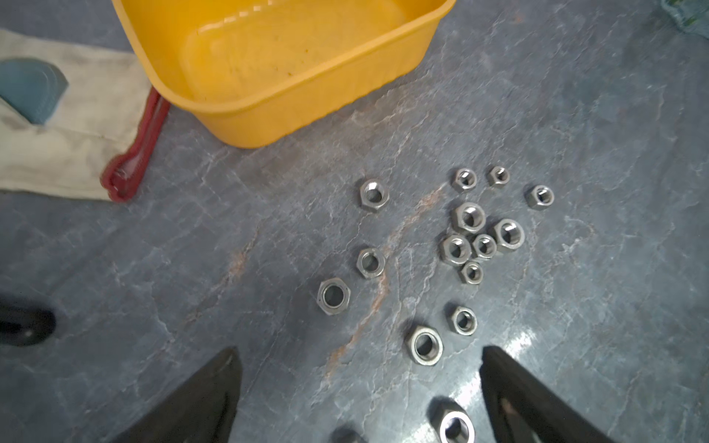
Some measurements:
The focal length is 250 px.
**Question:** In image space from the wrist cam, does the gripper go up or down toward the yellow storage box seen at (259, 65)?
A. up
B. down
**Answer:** A

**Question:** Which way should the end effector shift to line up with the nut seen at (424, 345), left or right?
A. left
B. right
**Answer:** B

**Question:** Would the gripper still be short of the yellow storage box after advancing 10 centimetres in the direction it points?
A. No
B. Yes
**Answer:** B

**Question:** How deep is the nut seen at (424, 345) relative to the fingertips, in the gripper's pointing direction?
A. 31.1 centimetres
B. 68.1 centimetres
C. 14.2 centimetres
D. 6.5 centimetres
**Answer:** D

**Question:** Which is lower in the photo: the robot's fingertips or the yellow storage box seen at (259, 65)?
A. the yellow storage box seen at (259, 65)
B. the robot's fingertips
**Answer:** B

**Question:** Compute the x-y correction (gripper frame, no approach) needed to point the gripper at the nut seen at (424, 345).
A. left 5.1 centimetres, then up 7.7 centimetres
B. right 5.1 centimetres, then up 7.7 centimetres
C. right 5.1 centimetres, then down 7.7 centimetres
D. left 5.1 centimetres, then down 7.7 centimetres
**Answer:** C

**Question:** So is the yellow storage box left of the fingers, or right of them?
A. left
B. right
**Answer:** A

